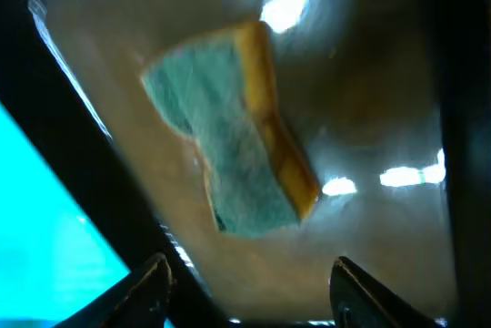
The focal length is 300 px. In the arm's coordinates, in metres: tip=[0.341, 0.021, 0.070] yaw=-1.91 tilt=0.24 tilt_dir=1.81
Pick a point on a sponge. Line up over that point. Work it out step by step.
Sponge: pixel (233, 137)
Going straight down, the gripper lands at: (269, 185)
Gap right in the picture ≈ -0.017 m
Gap up in the picture ≈ 0.023 m
Picture right, in the arm's axes = (cos(yaw), sin(yaw)) = (cos(-1.91), sin(-1.91)) = (-0.333, -0.943)
Picture up, in the arm's axes = (-sin(yaw), cos(yaw)) = (0.943, -0.333)
Move = gap right × picture right + gap up × picture up = -0.017 × (-0.333, -0.943) + 0.023 × (0.943, -0.333) = (0.027, 0.008) m
Goal = tip + move = (0.341, 0.021) + (0.027, 0.008) = (0.368, 0.029) m
Length of the move = √(0.027² + 0.008²) = 0.028 m
Lined up before the move (within 0.02 m)? 0.028 ≥ 0.02, so no
